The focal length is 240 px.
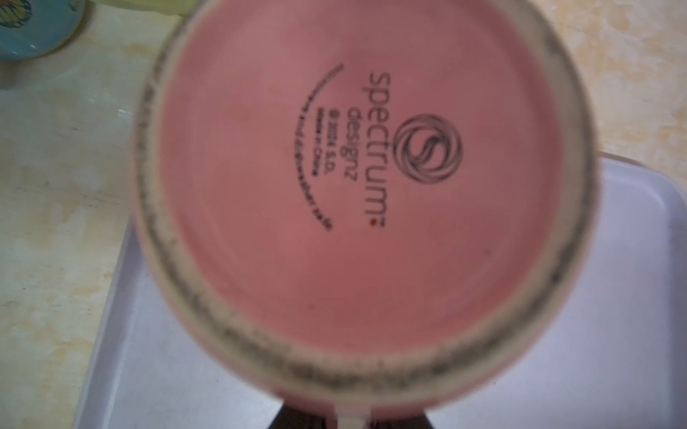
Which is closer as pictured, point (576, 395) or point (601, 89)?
point (576, 395)

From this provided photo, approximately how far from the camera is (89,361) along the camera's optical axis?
0.131m

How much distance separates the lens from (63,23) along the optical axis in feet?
0.457

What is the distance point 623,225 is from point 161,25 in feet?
1.172

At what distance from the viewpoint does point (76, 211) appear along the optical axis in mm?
141

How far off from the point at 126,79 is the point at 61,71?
0.122 feet

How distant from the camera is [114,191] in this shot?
14.4 cm

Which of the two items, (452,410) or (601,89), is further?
(601,89)

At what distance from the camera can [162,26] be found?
0.518 feet

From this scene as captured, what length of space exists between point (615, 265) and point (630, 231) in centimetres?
2.9

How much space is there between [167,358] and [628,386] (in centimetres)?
30.8

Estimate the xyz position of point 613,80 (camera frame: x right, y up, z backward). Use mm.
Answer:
(223, 97, -199)

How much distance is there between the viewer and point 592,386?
0.168 m

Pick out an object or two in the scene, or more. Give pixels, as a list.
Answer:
- mug [365, 222]

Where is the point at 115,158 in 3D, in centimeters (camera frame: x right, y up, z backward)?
(-14.2, 2.7, -14.6)

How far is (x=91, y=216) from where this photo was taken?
14.2 cm

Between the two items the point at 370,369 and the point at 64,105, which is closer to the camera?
the point at 370,369

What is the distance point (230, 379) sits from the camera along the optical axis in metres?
0.140
